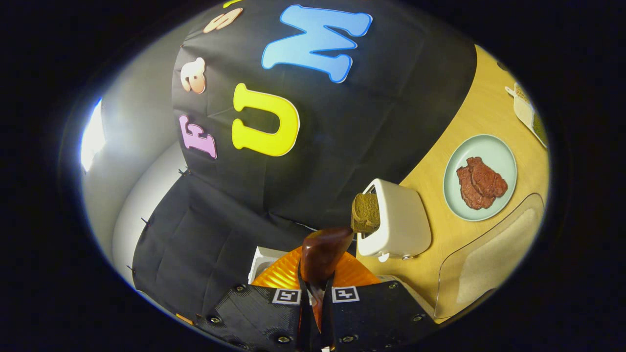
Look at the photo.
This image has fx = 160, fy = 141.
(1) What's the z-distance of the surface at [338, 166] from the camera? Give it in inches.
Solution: ~23.2in
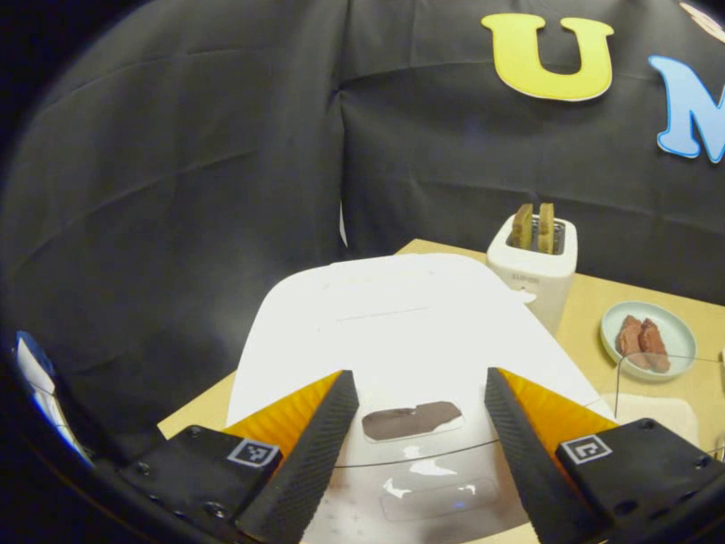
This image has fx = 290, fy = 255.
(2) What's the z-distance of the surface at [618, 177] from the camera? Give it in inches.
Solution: ~17.3in
